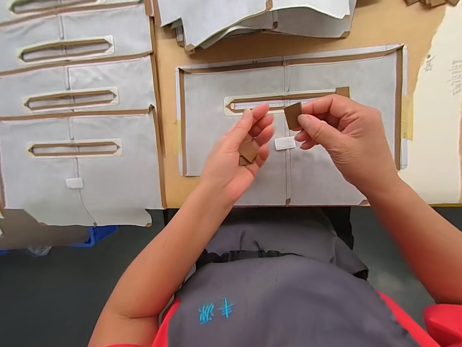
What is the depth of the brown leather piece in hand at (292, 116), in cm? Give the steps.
Opposite edges: (292, 104), (297, 131)
Actual size ≈ 3.5 cm
Size in the image = √((297 - 292)² + (131 - 104)²) = 27 px
Focal length ≈ 200 px
Depth = focal length · actual size / size in the image = 200 · 3.5 / 27 = 25.9 cm
